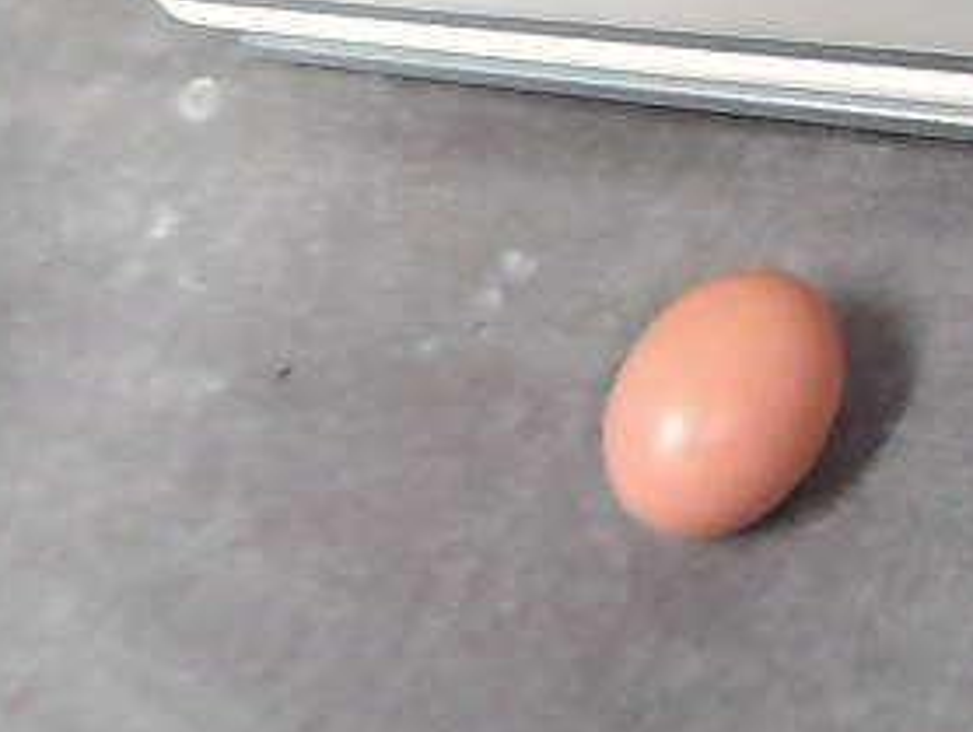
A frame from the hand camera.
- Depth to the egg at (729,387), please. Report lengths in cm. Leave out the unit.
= 31.1
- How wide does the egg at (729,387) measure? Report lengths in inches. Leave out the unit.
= 1.7
